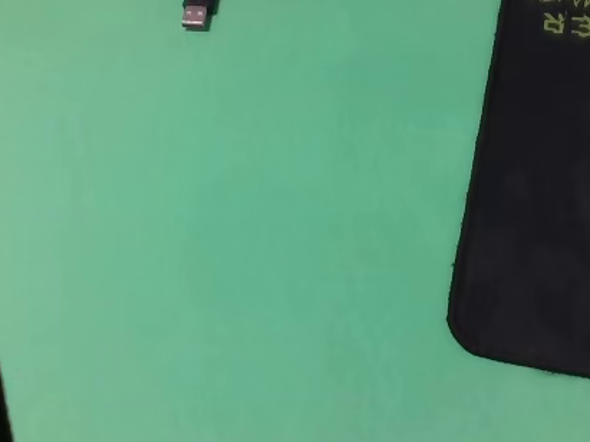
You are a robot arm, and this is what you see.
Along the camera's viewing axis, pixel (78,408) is 0.365m out.
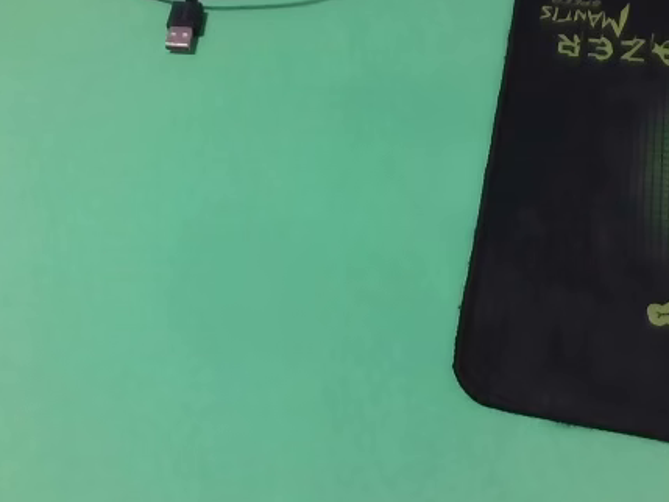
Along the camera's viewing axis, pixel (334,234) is 0.405m out.
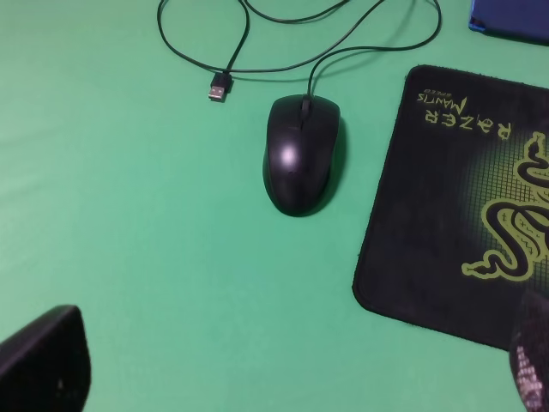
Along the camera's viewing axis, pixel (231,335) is 0.353m out.
